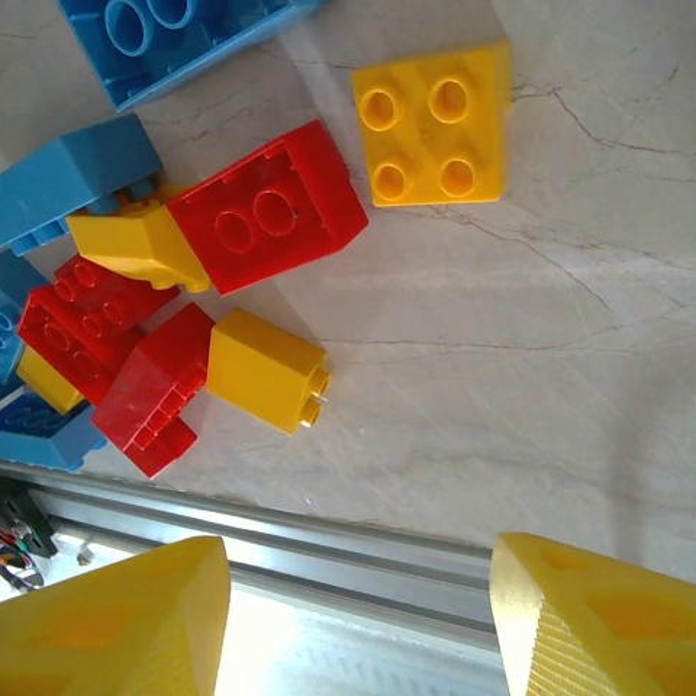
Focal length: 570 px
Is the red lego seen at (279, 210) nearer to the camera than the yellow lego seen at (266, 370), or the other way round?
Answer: The red lego.
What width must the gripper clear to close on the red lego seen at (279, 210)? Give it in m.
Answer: 0.030 metres.
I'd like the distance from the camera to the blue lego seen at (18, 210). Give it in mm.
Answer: 181 millimetres.
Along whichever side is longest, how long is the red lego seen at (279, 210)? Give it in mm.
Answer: 51 millimetres.
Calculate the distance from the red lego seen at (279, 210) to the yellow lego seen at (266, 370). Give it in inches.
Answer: 2.5 inches.
